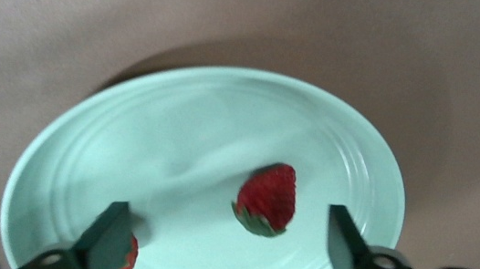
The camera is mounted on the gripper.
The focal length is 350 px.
Should the gripper go up or down in the onboard camera view so it's aimed squarely at the pale mint-green plate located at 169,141?
Answer: up
Does aligning the hand with the strawberry located at 264,208 involve moving right? Answer yes or no.
Answer: Yes
Looking down the gripper's axis, how far ahead of the tips is the pale mint-green plate? Use m.
Answer: 0.01
From the jaws, how far left or right is the pale mint-green plate? Use m.
Answer: left by 0.03
